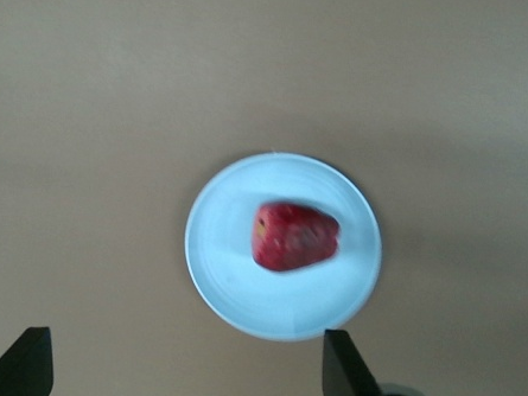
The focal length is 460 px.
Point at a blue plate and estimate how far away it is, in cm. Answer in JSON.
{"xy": [292, 305], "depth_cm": 50.1}
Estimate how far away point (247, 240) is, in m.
0.50
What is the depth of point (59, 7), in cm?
49.2
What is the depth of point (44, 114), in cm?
51.5
